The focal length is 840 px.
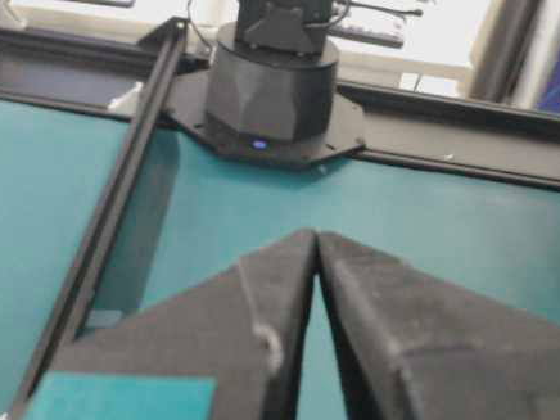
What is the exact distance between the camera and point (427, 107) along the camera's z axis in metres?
0.964

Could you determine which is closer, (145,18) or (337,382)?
(337,382)

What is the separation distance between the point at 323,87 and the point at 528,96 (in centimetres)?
137.0

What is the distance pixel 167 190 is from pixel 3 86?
9.81 inches

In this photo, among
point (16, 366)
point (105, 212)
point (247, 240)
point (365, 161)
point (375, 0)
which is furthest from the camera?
point (375, 0)

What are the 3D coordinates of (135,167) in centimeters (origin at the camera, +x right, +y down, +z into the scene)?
(-11.9, -3.5, 69.3)

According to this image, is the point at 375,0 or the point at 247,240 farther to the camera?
the point at 375,0

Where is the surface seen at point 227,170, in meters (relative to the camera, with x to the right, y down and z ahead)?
(-0.048, -0.037, 0.772)

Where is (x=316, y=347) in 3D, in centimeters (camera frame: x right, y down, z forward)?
(2.5, 9.6, 58.0)

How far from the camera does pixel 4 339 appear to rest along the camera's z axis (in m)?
0.537

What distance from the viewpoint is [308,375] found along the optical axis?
1.816 feet

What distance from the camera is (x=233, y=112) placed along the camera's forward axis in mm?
803

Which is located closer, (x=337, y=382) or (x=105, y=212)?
(x=337, y=382)

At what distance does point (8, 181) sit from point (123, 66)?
0.290m

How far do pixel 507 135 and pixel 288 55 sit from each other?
30.9 centimetres

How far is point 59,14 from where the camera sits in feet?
3.506

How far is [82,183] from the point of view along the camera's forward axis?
2.337ft

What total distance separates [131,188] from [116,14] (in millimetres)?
486

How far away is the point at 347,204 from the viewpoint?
0.755 m

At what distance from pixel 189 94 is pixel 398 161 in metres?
0.226

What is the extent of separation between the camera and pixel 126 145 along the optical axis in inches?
28.20

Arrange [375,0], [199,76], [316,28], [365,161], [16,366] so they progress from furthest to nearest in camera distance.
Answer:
[375,0] → [199,76] → [365,161] → [316,28] → [16,366]

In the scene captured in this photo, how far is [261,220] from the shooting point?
70.9 centimetres
